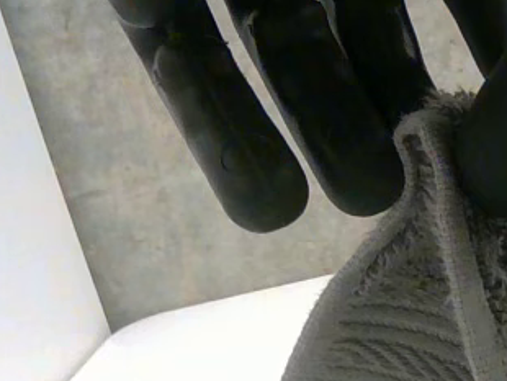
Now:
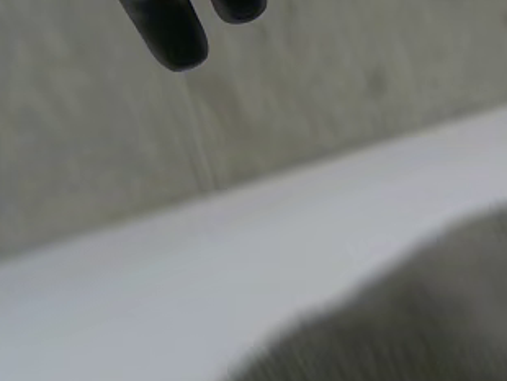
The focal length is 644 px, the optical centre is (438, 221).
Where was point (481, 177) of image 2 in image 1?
out of view
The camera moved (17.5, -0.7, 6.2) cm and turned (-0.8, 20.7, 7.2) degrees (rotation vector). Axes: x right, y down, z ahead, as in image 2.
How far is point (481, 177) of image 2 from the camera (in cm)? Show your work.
Same point in image 1: out of view, so can't triangulate
Depth ≈ 54.1 cm
